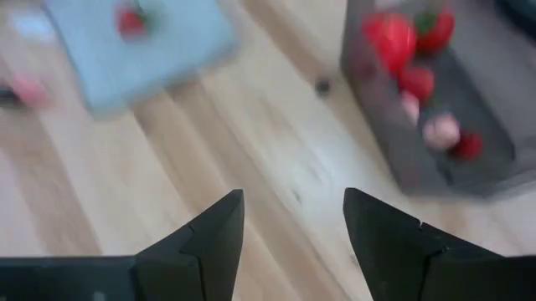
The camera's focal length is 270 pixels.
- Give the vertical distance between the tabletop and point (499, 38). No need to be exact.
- 0cm
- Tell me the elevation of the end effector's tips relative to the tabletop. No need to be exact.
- 16cm
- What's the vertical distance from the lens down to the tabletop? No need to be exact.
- 27cm
